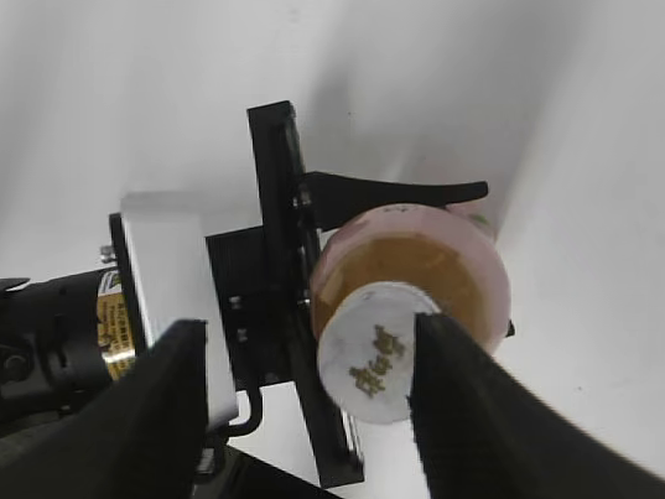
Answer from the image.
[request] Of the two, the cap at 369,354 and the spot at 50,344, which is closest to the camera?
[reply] cap at 369,354
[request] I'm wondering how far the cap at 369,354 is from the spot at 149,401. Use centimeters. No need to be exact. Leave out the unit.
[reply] 6
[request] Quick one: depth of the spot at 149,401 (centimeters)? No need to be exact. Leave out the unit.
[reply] 9
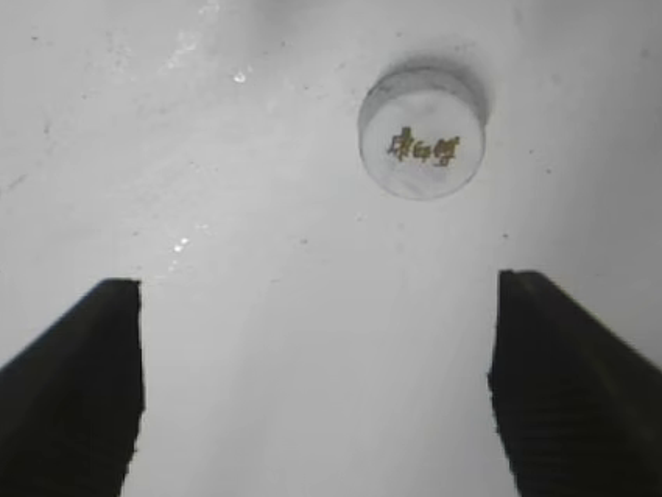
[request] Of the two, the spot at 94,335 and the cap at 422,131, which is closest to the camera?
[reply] spot at 94,335
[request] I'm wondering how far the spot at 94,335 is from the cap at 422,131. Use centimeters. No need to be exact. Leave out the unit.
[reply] 9
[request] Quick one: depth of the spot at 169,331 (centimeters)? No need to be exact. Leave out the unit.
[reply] 23
